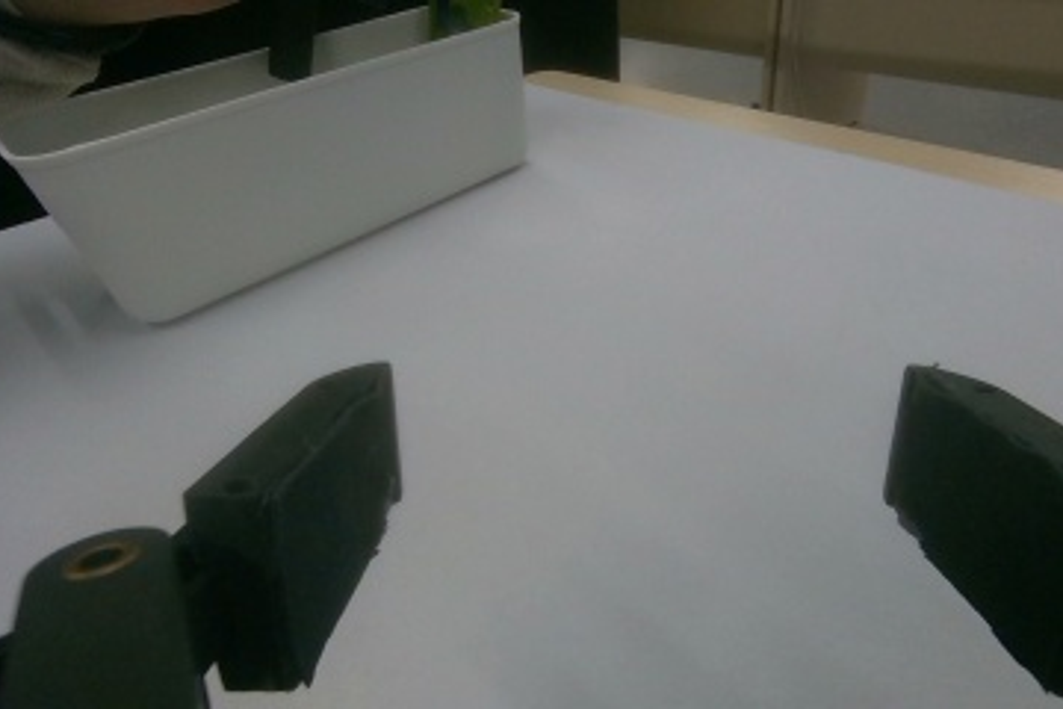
[request] Tell me the distance from the viewpoint to the white bin. (Unit: cm) Just the number.
[reply] 31.0
[request] Along its longest axis, how long is the white bin? (Unit: cm) Just the number.
[reply] 25.6
